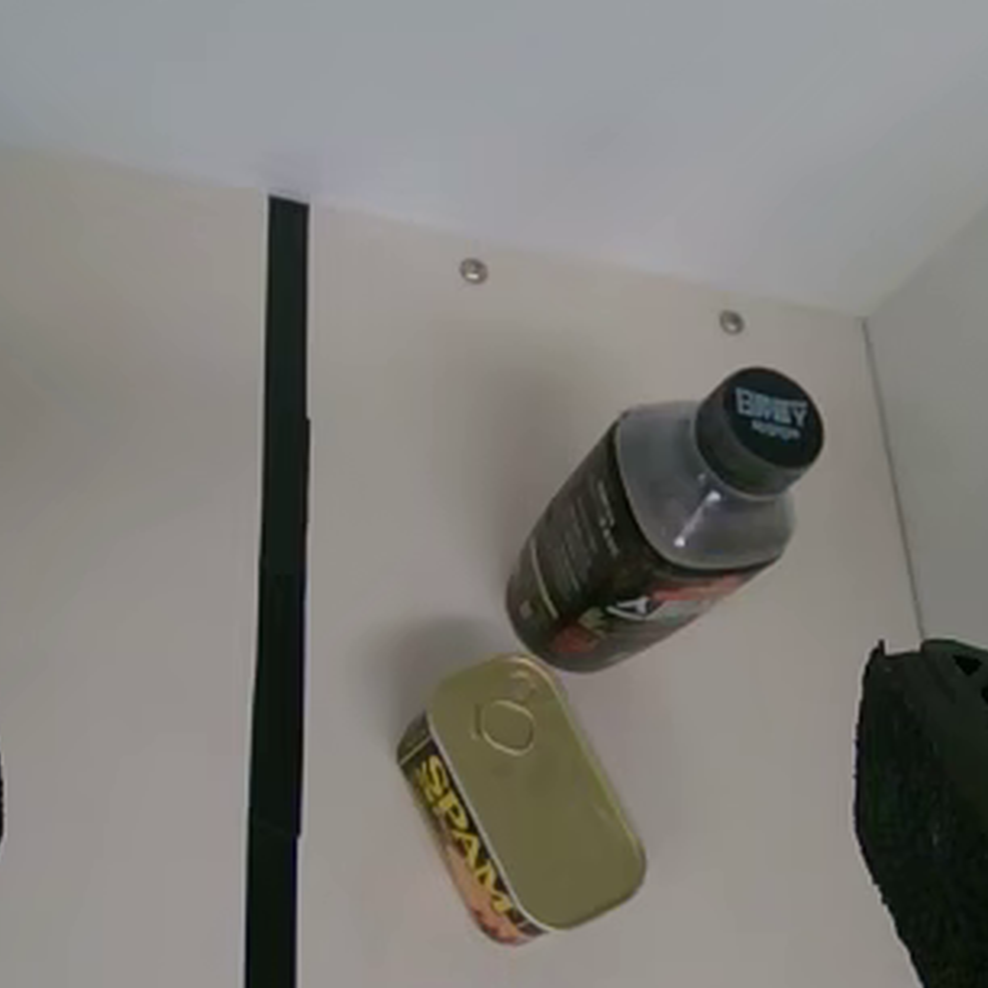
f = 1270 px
The overall length of the can works out to 3.8 inches.
The width of the bottle is 2.8 inches.
The width of the can is 2.5 inches.
From the lens, the can is about 17.9 inches away.
The picture puts the bottle at a depth of 16.9 inches.
